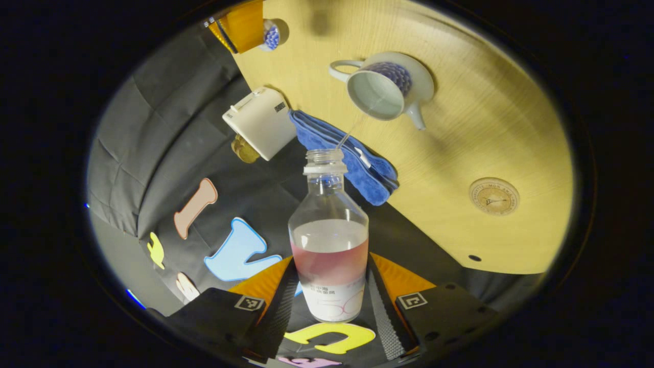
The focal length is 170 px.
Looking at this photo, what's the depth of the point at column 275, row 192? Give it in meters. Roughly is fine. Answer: 0.53 m from the camera.
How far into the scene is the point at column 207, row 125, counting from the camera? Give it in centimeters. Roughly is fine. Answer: 55 cm, roughly.
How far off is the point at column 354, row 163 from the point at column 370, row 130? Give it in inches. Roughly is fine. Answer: 5 in or so.
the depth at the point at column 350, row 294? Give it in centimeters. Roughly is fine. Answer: About 10 cm.
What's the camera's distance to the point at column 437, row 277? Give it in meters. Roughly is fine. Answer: That's 0.43 m.
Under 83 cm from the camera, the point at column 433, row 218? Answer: yes
